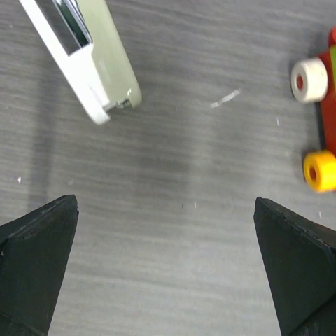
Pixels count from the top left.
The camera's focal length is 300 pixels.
How far do the arm's fingertips sit from the stapler seen at x=101, y=63? Tell me briefly.
Distance from the claw tips to the stapler seen at x=101, y=63 is estimated at 9.7 centimetres.

